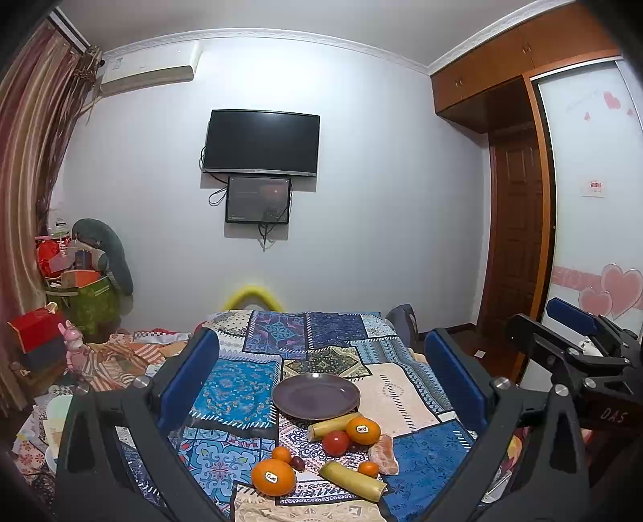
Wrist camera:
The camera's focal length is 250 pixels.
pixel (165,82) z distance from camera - 1.2 meters
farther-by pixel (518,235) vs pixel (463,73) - 0.3 meters
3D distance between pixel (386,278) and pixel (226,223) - 1.2 meters
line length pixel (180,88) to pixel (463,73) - 2.1 meters
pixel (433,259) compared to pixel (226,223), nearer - pixel (226,223)
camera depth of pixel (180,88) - 1.2 meters
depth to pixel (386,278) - 1.8 meters
